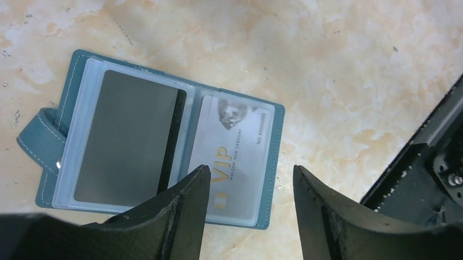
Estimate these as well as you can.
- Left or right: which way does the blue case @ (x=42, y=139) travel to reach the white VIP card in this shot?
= right
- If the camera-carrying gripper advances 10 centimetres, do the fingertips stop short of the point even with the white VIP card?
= Nope
